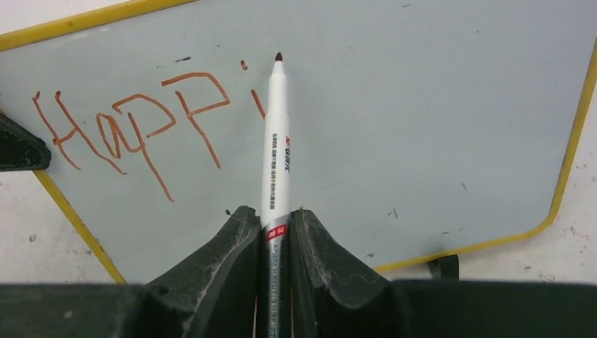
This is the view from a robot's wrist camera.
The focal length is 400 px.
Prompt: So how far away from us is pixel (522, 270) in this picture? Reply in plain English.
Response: I'd estimate 29.7 cm.

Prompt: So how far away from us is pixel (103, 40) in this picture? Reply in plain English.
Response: I'd estimate 16.6 cm.

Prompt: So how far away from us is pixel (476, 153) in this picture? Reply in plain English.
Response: I'd estimate 23.1 cm.

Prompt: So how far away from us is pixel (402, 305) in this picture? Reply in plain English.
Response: I'd estimate 3.2 cm.

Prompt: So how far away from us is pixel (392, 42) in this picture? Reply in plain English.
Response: I'd estimate 18.4 cm.

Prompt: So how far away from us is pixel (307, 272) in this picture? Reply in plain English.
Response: I'd estimate 8.5 cm.

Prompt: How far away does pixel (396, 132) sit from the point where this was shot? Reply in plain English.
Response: 21.5 cm, roughly.

